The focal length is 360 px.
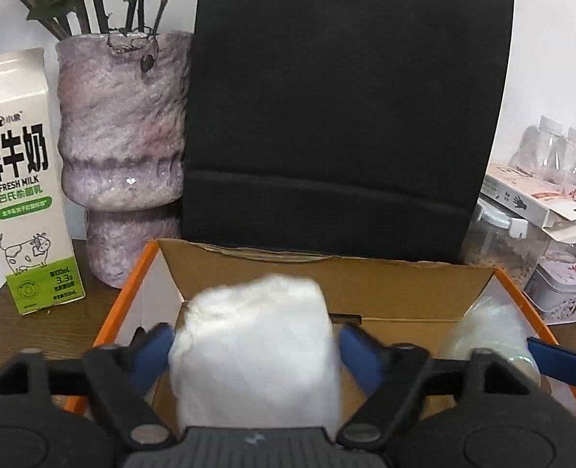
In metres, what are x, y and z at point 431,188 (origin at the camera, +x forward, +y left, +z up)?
(0.290, -0.122, 0.039)

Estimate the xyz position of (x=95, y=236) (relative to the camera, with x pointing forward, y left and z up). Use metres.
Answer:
(0.311, 0.183, -0.002)

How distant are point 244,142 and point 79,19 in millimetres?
170

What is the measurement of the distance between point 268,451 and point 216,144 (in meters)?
0.25

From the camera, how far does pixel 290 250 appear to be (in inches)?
12.39

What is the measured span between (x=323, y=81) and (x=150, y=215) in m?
0.18

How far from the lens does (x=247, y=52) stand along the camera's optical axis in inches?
9.69

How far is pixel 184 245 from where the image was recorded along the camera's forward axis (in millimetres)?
294

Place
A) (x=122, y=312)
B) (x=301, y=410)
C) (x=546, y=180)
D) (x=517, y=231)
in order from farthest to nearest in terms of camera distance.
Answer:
(x=546, y=180) → (x=517, y=231) → (x=122, y=312) → (x=301, y=410)

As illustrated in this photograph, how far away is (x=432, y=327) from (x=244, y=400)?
27.5 cm

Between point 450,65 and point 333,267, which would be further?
point 333,267

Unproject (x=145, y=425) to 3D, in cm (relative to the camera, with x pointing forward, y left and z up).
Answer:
(5.9, 2.7, -3.7)

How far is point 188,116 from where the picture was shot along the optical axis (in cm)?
26.6

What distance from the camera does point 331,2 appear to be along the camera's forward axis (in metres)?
0.23

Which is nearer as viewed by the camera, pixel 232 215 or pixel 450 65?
pixel 450 65

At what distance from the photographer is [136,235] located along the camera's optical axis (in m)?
0.31

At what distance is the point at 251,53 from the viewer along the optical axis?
24.6 cm

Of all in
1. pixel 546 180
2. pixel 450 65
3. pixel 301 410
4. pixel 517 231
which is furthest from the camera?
pixel 546 180

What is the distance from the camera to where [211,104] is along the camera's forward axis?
263 mm

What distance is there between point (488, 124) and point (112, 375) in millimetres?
302

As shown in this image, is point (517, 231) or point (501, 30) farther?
point (517, 231)

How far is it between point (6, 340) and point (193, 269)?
0.19 m

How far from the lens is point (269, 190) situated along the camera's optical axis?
0.962ft
